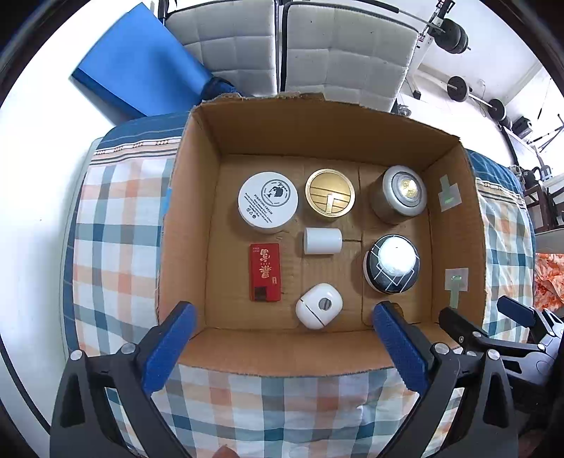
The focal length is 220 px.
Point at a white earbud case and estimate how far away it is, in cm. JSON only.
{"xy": [319, 305], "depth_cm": 24.0}
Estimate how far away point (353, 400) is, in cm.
23.3
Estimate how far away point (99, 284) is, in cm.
25.3
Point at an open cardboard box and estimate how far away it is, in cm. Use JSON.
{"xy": [183, 225], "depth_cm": 19.6}
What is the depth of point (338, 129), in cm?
23.0
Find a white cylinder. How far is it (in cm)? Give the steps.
Pixel: (323, 240)
Edges: (303, 241), (342, 241)
Size in pixels = 342 - 303 = 39 px
Real size ≈ 4.7 cm
Depth = focal length × real size / size in pixels = 220 × 4.7 / 39 = 26.5 cm
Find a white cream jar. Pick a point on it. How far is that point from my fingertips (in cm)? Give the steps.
Where the fingertips would meet: pixel (282, 295), depth ≈ 13.1 cm
White cream jar: pixel (267, 202), depth ≈ 23.9 cm
Forward = object depth - fingertip depth = 23.9 - 13.1 = 10.8 cm
Right of the fingertips ≈ -1.7 cm
Down from the fingertips ≈ -7.5 cm
Distance = √(forward² + right² + down²) = √(10.8² + (-1.7)² + (-7.5)²) = 13.3 cm
